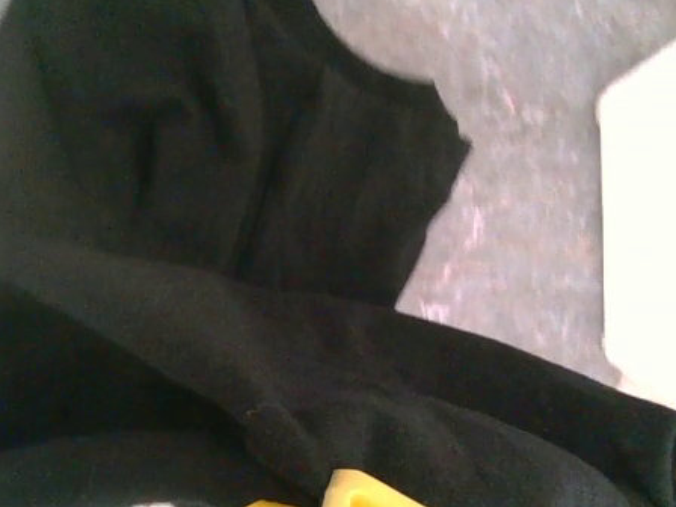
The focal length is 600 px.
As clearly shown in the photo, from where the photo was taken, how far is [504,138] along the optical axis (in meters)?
0.420

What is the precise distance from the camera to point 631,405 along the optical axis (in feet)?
0.686

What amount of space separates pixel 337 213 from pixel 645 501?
0.188 meters

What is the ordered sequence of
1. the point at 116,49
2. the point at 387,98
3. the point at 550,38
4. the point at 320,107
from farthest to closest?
the point at 550,38, the point at 387,98, the point at 320,107, the point at 116,49

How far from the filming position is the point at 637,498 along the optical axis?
0.669ft

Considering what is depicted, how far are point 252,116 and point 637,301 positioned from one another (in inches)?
16.07

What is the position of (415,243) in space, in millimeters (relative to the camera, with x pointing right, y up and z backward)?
(45, 5, -352)

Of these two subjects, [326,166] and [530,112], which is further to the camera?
[530,112]

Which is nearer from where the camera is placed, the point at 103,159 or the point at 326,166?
the point at 103,159

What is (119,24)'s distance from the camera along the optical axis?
0.743 ft

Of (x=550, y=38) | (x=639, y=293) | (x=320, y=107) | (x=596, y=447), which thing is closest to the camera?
(x=596, y=447)

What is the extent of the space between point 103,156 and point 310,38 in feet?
0.396

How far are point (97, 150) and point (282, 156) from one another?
9.1 centimetres

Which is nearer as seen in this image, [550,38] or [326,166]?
[326,166]

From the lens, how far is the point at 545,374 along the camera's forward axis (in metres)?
0.213

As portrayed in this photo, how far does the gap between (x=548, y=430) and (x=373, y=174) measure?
0.553 ft

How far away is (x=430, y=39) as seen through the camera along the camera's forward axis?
35.4 centimetres

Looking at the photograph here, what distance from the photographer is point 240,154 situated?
262 mm

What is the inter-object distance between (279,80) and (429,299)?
0.191 m

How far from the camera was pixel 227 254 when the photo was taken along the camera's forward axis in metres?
0.272

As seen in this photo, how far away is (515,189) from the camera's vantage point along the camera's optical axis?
1.456 feet

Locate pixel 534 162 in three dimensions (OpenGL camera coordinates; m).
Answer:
(0.145, 0.067, -0.450)

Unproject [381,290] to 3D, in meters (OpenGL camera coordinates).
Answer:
(0.024, -0.022, -0.344)
